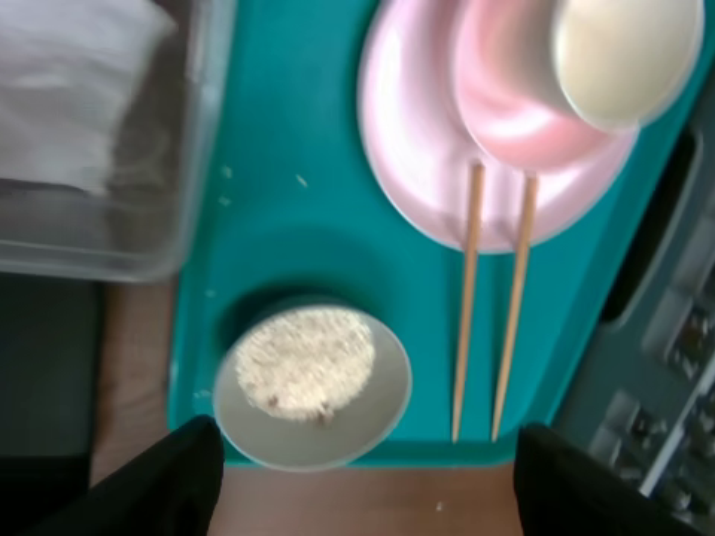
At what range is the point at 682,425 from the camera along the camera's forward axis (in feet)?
1.028

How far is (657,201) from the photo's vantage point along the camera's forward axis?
1.110ft

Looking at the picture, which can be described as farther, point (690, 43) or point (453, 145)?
point (453, 145)

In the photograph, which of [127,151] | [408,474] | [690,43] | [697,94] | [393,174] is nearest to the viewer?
[690,43]

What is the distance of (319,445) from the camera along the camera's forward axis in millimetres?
328

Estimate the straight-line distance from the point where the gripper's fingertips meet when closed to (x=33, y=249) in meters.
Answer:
0.159

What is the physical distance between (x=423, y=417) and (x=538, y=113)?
240 mm

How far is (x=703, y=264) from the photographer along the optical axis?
0.309 metres

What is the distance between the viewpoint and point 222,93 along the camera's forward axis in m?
0.260

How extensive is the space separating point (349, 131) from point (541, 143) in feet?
0.382

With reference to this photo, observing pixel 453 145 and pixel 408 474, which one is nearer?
pixel 453 145

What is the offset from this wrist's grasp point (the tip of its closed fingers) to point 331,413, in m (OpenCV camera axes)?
(-0.020, 0.068, 0.245)

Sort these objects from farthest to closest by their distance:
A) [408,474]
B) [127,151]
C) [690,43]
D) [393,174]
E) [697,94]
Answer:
[408,474]
[697,94]
[393,174]
[127,151]
[690,43]

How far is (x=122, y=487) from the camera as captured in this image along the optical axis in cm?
6.5

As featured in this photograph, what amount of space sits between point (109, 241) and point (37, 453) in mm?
199

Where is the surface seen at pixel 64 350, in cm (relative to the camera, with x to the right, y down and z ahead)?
(-17.7, 5.0, 29.5)

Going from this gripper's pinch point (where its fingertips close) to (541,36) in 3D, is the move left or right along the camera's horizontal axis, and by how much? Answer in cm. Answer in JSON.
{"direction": "right", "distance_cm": 7.8}

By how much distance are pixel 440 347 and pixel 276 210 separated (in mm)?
160

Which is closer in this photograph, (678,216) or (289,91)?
(289,91)

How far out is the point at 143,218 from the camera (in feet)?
0.849

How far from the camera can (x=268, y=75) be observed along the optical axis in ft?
0.860

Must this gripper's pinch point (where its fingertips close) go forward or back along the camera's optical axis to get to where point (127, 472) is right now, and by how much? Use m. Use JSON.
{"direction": "back", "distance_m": 0.026}

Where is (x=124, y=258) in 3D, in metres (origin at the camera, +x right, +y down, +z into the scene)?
(-0.089, -0.004, 0.188)

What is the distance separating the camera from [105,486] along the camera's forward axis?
2.59 inches

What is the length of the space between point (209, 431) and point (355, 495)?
0.353m

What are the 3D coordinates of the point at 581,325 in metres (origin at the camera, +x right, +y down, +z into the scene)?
(0.177, 0.045, 0.376)

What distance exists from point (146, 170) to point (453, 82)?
171 mm
